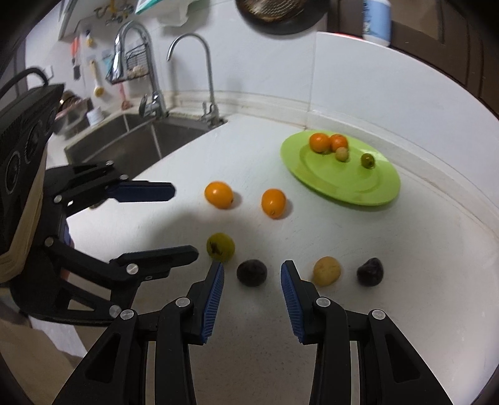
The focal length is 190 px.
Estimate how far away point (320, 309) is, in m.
0.072
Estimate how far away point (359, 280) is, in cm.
16.8
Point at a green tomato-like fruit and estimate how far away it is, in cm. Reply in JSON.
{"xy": [220, 248], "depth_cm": 17.7}
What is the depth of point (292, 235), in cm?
21.4
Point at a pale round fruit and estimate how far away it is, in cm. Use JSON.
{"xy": [326, 269], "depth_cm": 16.1}
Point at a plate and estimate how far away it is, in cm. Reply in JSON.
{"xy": [347, 182], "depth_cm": 27.2}
